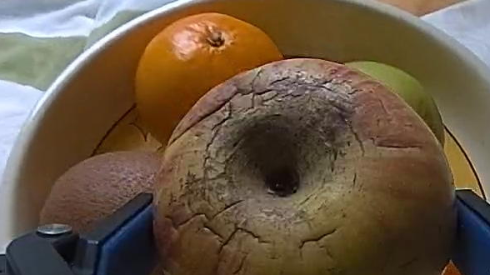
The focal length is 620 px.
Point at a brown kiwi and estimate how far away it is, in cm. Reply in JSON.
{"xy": [98, 185], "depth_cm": 18.9}
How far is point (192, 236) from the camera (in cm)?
11.5
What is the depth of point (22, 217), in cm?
19.5
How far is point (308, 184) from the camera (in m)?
0.118
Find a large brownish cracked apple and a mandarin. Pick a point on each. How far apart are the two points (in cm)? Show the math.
Large brownish cracked apple: at (307, 215), depth ≈ 11.3 cm
Mandarin: at (196, 53), depth ≈ 21.9 cm
Gap in the image plane ≈ 5.0 cm
Depth gap = 21.9 − 11.3 = 10.6 cm
Straight-line distance = √(gap in the image plane² + depth gap²) = √(5.0² + 10.6²) = 11.7 cm
